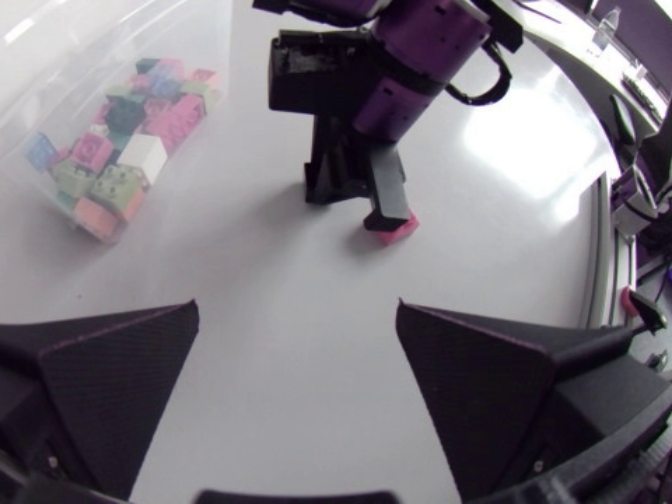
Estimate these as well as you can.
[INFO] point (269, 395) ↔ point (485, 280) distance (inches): 8.6
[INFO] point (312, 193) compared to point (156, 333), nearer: point (156, 333)
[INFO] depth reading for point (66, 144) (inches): 5.1
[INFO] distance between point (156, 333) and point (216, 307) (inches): 6.7
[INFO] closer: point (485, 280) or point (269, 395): point (269, 395)
